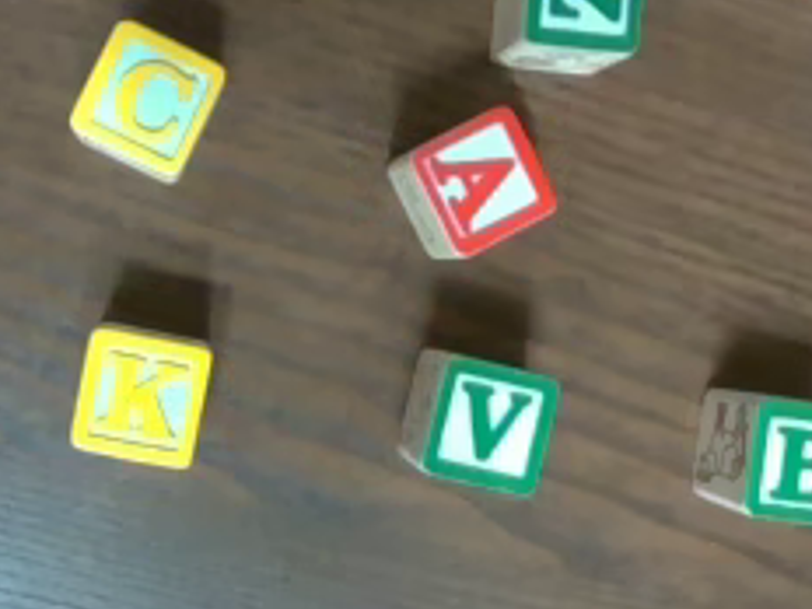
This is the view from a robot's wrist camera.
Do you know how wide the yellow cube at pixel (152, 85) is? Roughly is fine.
3 cm
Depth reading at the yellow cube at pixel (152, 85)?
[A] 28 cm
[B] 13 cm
[A]
